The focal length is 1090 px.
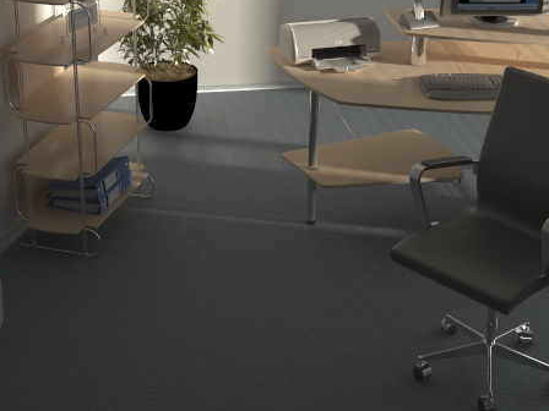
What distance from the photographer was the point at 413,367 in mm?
3964

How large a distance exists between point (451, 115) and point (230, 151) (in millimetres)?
1354

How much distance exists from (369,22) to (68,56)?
4.45 feet

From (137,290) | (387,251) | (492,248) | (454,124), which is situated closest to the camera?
(492,248)

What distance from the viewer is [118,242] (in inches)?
190

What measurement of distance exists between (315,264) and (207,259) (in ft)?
1.51

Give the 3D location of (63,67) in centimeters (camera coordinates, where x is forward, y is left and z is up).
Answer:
(492, 94, 62)

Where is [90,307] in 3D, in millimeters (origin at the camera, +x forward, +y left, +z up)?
(4377, 717, -395)

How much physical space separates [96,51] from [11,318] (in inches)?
43.1

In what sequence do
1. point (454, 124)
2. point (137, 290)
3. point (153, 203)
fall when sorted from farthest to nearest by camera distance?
point (454, 124) > point (153, 203) > point (137, 290)

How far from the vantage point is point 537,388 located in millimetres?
3924

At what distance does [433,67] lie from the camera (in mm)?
4772

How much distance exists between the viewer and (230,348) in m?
4.14

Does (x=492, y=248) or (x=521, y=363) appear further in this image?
(x=521, y=363)

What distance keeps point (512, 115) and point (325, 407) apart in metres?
1.23

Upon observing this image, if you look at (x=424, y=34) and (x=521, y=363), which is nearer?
(x=521, y=363)

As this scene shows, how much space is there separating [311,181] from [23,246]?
1272 millimetres

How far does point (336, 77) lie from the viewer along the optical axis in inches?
183

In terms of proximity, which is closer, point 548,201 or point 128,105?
point 548,201

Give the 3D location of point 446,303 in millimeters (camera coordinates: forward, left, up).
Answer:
(4415, -699, -399)

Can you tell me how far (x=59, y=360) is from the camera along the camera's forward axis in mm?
4070

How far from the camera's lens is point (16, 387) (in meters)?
3.93

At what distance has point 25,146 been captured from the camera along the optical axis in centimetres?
457
